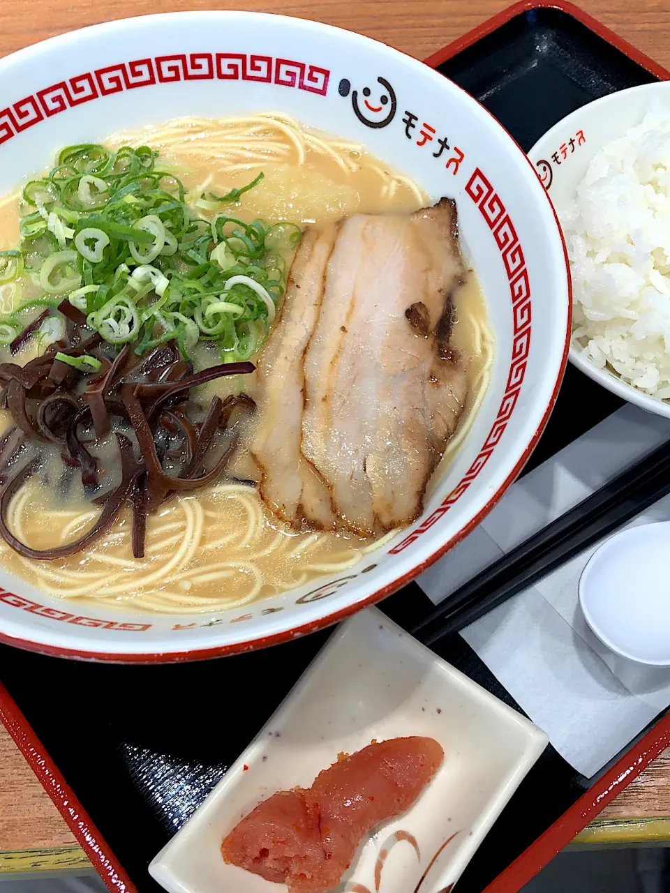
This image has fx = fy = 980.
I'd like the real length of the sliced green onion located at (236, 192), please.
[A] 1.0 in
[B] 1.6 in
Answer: A
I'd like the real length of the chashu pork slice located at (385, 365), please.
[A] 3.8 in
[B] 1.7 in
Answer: A
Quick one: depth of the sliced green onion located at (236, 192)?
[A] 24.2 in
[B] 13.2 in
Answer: B
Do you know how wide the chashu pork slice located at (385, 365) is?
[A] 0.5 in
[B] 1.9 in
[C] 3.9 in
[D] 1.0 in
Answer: B
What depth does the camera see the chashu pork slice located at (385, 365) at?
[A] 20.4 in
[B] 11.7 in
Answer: B
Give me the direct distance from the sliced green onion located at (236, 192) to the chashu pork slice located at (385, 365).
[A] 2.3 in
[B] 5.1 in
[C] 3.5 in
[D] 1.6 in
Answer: C
